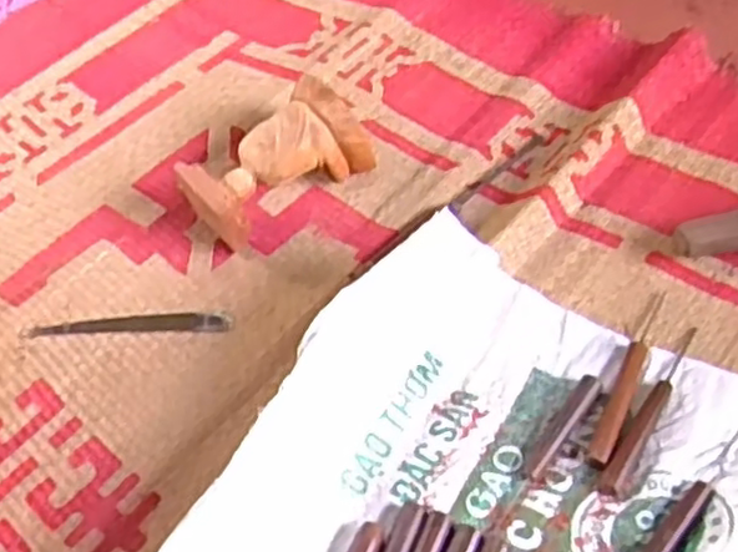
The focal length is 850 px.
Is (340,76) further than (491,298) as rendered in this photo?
Yes

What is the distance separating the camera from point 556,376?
2.330 ft

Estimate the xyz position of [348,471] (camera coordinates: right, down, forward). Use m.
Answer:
(-0.016, 0.156, 0.672)

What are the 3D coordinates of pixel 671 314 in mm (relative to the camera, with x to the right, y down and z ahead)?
(262, 34, 739)

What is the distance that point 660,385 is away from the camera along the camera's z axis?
2.262ft

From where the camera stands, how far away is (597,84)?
2.998ft

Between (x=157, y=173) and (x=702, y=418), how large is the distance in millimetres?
583

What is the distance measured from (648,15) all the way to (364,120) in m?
0.340

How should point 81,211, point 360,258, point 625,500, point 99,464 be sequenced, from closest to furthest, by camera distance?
point 625,500, point 99,464, point 360,258, point 81,211

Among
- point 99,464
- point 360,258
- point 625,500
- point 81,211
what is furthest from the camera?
point 81,211

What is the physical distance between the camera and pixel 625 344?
0.715 metres

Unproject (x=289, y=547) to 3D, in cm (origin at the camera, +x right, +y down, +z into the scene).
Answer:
(-5.9, 20.3, 62.9)

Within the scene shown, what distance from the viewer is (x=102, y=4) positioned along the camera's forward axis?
1084 millimetres

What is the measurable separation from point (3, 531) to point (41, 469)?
0.188 feet

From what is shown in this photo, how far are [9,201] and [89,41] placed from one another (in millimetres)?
246

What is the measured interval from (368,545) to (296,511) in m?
0.060

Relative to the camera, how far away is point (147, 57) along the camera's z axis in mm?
1016

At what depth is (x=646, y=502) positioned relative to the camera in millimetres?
636

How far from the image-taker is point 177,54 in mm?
1018

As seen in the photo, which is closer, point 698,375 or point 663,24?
point 698,375

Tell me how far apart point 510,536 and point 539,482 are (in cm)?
4.9

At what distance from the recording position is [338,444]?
67.5 centimetres

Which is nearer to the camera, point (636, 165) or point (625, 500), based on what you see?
point (625, 500)
